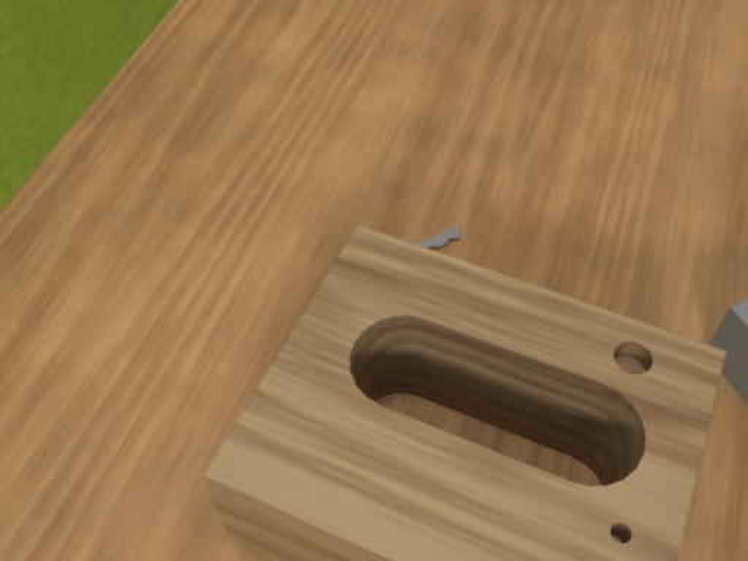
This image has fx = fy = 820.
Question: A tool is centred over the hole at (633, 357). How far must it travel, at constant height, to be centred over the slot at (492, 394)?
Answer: 0.050 m.

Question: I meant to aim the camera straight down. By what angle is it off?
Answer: 37°.

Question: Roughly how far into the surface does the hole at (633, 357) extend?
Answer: 0.009 m.

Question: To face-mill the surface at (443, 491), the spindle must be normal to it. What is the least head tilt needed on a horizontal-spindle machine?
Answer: 90°.

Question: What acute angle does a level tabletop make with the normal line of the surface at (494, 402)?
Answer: 0°.

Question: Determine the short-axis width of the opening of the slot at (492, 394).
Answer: 0.037 m.

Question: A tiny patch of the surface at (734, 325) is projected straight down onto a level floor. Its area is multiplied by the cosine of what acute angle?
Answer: 89°.

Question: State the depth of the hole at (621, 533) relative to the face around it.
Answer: 0.010 m.

